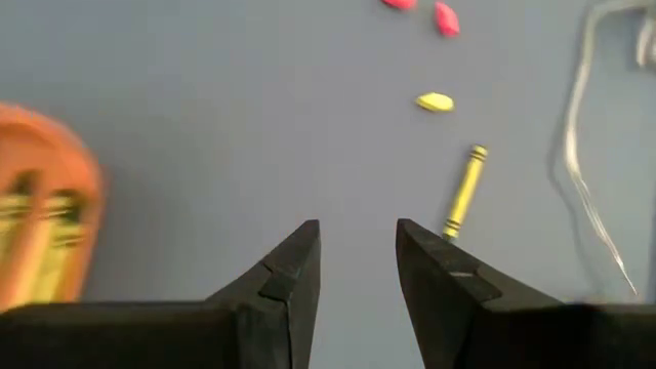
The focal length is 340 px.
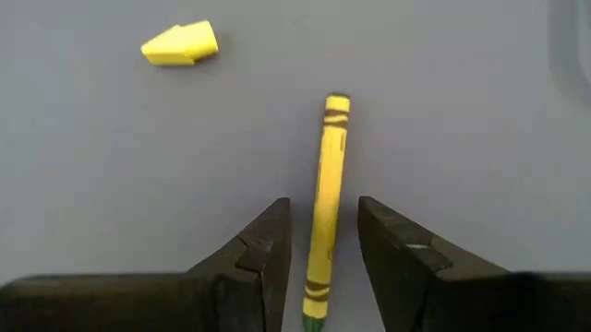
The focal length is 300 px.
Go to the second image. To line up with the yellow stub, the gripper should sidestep left.
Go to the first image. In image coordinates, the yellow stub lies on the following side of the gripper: right.
